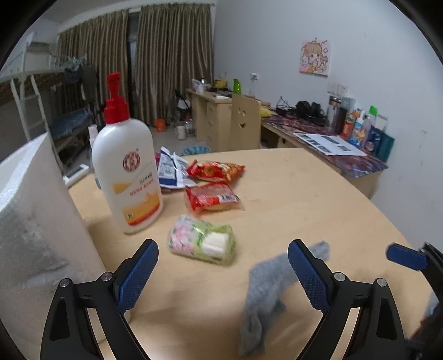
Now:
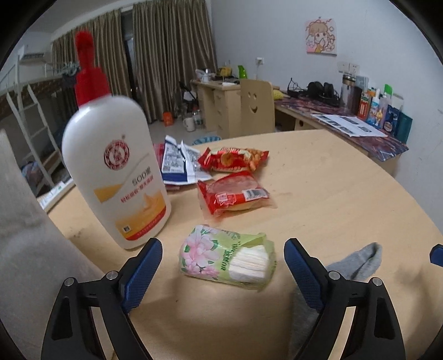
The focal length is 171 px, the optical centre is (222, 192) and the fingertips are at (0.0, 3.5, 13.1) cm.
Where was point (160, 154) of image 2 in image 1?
[156, 162]
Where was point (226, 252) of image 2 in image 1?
[201, 234]
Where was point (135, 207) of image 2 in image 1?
[138, 200]
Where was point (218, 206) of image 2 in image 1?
[198, 205]
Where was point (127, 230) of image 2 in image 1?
[130, 217]
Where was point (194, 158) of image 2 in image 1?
[183, 167]
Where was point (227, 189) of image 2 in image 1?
[207, 193]
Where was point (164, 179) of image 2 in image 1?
[159, 182]
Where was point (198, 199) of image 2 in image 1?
[184, 199]
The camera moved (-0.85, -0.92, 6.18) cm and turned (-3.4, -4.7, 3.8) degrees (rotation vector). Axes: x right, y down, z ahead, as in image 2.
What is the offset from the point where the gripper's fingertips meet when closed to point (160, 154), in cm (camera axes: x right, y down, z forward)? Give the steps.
In image 1: (156, 162)
Lens distortion: small
With the camera's turn undone = (156, 162) rotated by (3.4, 4.7, -3.8) degrees = (169, 156)
Shift in x = 169 - 160 = 9 px, too small to triangulate
Depth: about 24.2 cm
Right of the camera: about -9.5 cm
Down from the camera: about -5.7 cm
From the fingertips = (right, down, depth) - fingertips = (-9.5, -5.7, 24.2) - (0.0, 3.5, 13.1) = (-9.5, -9.2, 11.1) cm
Between the fingers? no
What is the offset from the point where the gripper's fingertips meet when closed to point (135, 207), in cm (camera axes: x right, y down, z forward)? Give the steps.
In image 1: (138, 200)
Lens distortion: small
With the camera's turn undone = (138, 200) rotated by (3.4, 4.7, -3.8) degrees = (155, 195)
Shift in x = 155 - 135 = 20 px
Pixels from centre = 155 - 222 = -67 px
Depth = (focal length * move right - pixels from centre * move ahead) / shift = (171 * (-0.85) - (-67) * 6.18) / 20 = (-145.35 - (-414.06)) / 20 = 268.71 / 20 = 13.4 cm
Right of the camera: about -7.6 cm
Down from the camera: about 1.3 cm
From the fingertips = (right, down, depth) - fingertips = (-7.6, 1.3, 13.4) - (0.0, 3.5, 13.1) = (-7.6, -2.2, 0.3) cm
Between the fingers? no
